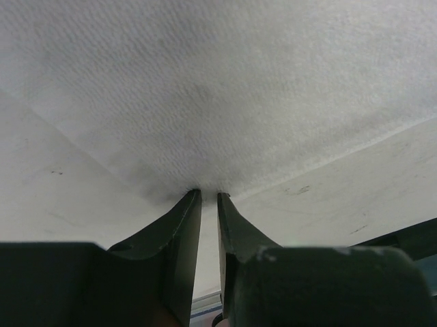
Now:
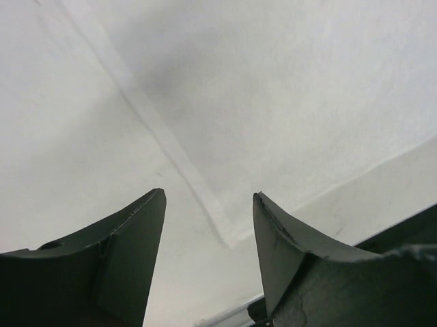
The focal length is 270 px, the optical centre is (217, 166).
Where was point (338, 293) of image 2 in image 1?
on the gripper
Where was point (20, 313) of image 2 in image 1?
on the gripper
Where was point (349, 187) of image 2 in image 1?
[407, 181]
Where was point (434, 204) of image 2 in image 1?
out of view
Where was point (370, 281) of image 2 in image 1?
on the gripper
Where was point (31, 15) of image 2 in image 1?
out of view
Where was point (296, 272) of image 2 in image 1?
on the gripper
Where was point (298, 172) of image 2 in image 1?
[338, 163]
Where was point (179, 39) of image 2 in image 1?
out of view
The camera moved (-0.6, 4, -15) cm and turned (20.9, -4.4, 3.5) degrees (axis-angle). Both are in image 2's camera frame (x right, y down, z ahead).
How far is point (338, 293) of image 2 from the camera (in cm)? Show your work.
Match in image 1: it moves with the camera, so can't triangulate
Depth ≈ 5.1 cm
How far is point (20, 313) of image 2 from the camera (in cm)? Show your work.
Match in image 1: it moves with the camera, so can't triangulate
Depth ≈ 4.9 cm
